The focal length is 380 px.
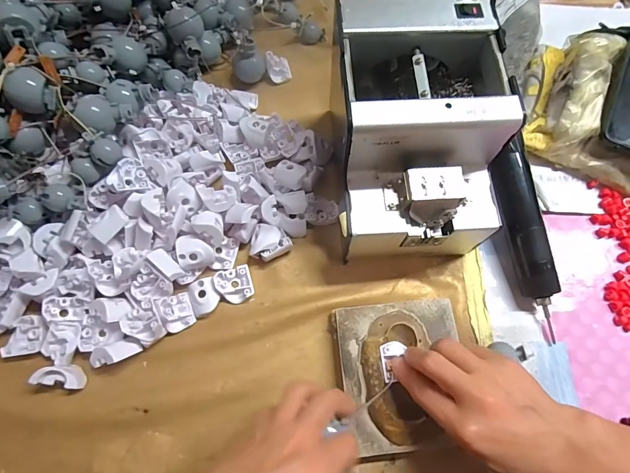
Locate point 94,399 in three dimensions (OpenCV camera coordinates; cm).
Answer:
(-18.9, 13.9, 33.9)

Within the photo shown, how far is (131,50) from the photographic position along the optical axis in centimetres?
39.8

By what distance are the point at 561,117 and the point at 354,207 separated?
255mm

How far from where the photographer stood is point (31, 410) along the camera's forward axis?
336 mm

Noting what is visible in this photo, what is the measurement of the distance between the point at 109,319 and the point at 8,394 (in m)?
0.11

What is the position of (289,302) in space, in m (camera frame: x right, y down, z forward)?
(-0.023, 0.061, 0.362)

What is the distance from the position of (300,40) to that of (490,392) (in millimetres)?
441

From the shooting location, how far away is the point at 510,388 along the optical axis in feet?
0.83

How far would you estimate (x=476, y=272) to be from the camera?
37.1 cm

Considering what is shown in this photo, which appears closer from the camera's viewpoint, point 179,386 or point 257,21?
point 179,386

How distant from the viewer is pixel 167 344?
0.35m

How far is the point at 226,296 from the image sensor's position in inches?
14.16

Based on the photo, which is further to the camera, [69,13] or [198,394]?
[69,13]

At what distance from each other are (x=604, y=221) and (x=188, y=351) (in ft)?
1.43

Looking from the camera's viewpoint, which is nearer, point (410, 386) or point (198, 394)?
point (410, 386)

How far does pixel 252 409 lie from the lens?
33.5 centimetres

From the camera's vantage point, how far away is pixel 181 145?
0.41m

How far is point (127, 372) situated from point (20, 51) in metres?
0.30

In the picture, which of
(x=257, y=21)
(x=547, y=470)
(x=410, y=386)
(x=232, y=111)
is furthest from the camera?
(x=257, y=21)

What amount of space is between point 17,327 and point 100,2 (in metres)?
0.32

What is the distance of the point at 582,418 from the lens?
25.1cm

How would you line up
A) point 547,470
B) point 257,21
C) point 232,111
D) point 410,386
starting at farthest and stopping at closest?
point 257,21
point 232,111
point 410,386
point 547,470

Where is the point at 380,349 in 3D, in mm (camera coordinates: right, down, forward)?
(55, 93, 319)
